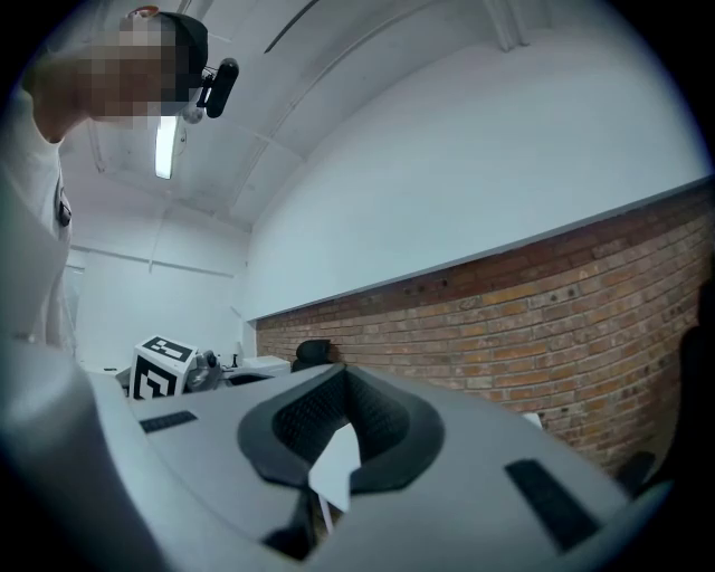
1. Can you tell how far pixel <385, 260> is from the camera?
79.2 cm
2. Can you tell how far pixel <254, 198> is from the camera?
198.3 cm
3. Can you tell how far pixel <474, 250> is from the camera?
54.5 cm
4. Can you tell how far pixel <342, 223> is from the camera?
102.8 cm
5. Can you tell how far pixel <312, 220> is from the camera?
126.2 cm
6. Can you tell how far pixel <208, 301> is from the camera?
181.0 cm
